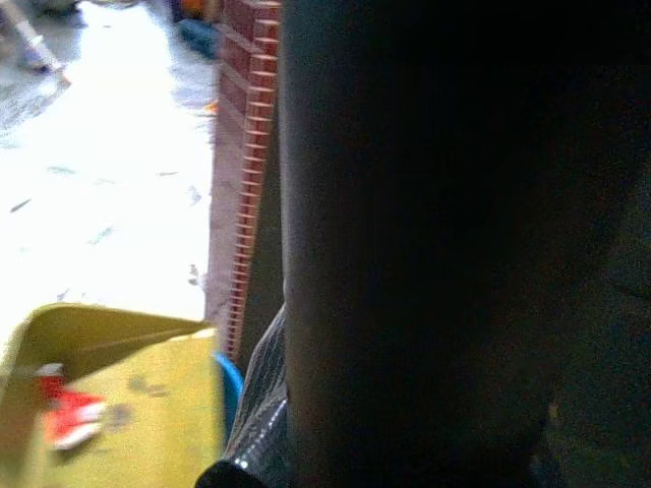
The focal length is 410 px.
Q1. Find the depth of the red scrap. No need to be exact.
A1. That's 536 mm.

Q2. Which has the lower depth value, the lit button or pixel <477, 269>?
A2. I can't see the lit button here.

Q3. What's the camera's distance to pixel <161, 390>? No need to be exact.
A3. 580 mm from the camera.

